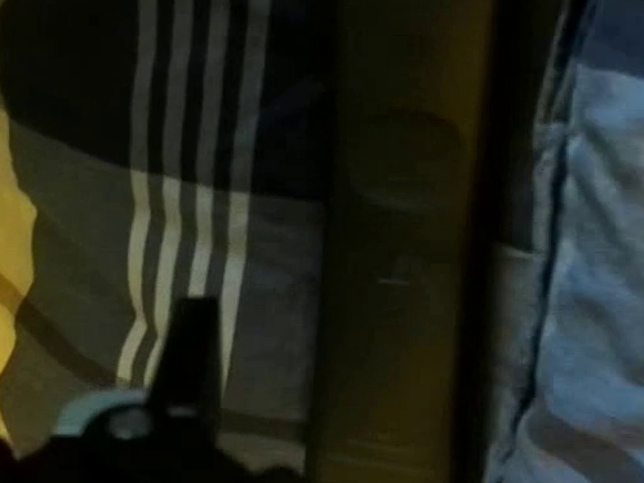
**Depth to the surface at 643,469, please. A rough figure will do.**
About 7 in

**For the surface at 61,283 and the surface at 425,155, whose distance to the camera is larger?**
The surface at 61,283

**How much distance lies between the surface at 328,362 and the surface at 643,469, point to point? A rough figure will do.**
About 4 in

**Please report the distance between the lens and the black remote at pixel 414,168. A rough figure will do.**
About 10 in

